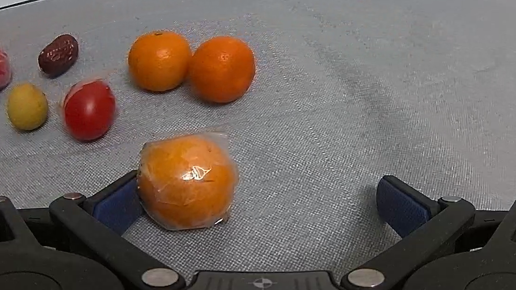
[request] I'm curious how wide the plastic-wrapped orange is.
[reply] about 0.037 metres
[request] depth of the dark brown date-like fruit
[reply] about 0.201 metres
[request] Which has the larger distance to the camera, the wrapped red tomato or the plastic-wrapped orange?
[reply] the wrapped red tomato
